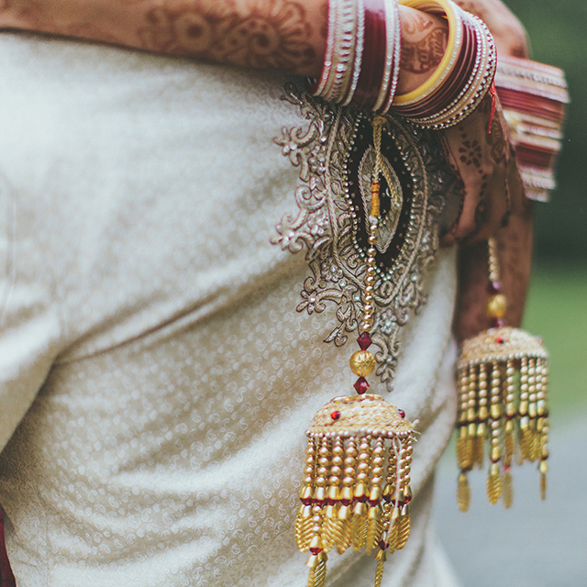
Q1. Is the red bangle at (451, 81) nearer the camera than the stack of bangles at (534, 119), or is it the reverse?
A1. red bangle

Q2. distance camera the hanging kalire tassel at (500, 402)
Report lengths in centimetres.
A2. 60.4

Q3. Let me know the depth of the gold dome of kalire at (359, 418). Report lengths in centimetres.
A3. 50.9

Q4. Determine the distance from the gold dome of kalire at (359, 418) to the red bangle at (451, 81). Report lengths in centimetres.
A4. 15.7

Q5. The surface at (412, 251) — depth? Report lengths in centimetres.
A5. 56.4

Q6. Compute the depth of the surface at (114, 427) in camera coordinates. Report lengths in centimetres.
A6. 49.2

